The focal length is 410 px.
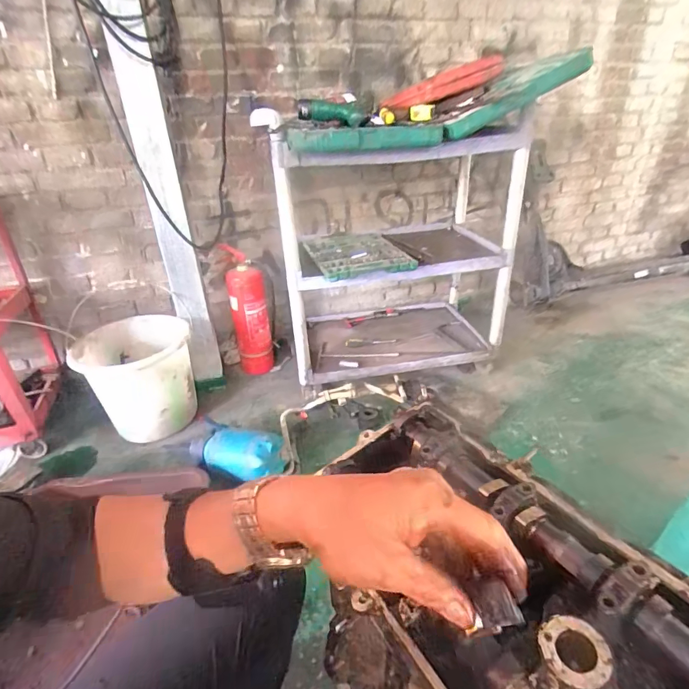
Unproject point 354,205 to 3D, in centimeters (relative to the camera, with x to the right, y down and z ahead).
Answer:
(3.9, -55.6, 164.6)

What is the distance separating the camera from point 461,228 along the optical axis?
59.84 inches

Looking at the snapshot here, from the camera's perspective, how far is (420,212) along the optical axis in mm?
1665

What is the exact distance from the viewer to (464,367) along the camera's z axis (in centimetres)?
149.7

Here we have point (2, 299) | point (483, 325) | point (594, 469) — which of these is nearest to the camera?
point (594, 469)

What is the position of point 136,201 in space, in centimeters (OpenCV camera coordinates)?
(-65.3, -45.0, 129.2)

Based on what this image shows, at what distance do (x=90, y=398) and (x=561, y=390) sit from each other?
1.464 meters

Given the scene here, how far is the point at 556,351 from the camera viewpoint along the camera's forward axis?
1513 millimetres

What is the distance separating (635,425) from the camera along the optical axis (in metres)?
1.214

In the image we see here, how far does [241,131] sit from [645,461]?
1513 mm

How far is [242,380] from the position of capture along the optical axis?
1.418m

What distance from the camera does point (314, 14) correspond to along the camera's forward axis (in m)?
1.244

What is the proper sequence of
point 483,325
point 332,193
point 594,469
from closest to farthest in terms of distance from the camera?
point 594,469
point 332,193
point 483,325

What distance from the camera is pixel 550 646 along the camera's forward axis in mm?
274

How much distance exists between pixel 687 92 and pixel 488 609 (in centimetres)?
253.3

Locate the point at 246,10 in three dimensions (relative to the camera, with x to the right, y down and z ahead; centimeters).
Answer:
(-26.4, -89.4, 110.2)

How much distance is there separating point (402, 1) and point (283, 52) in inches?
17.85

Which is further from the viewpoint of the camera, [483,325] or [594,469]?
[483,325]

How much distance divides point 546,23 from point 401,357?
1374 mm

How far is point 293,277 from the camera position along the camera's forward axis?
3.832 feet

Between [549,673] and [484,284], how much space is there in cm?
176.0

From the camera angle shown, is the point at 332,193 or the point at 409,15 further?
the point at 332,193

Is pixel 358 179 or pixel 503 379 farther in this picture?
pixel 358 179
